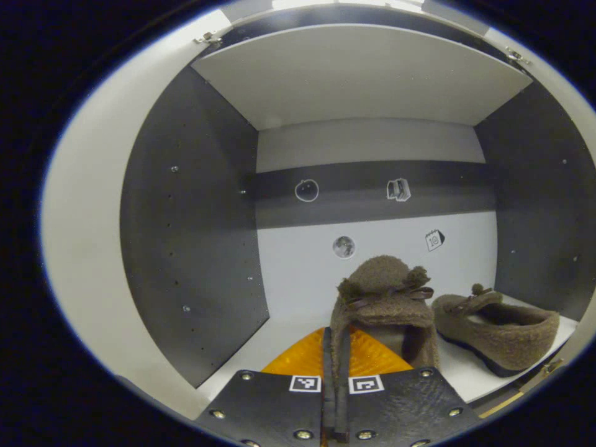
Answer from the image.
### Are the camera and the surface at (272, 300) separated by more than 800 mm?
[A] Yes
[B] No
B

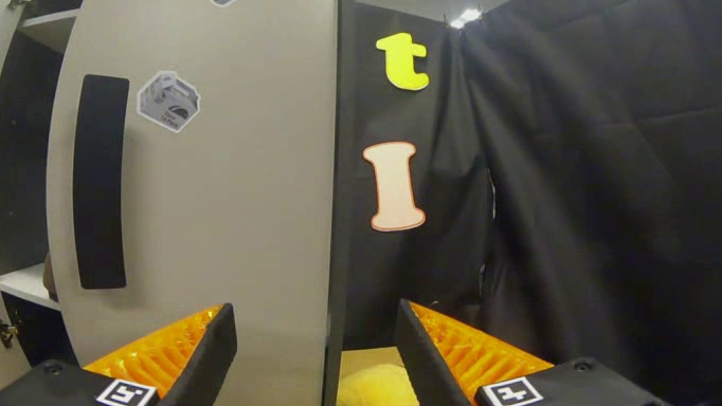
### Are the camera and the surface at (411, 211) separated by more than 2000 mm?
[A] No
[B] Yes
A

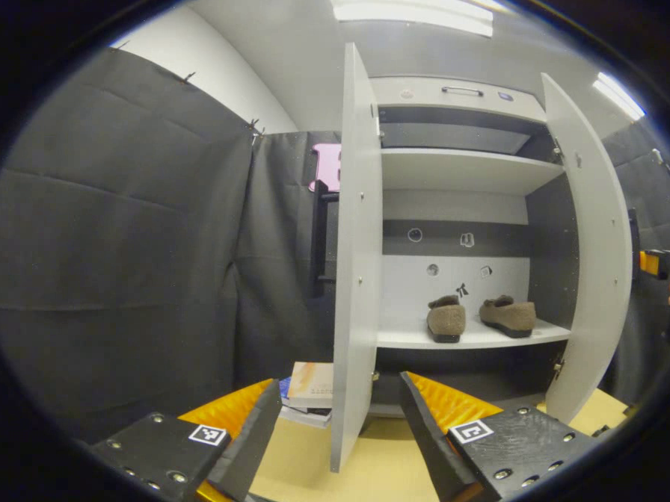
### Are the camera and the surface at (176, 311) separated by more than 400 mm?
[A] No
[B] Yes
B

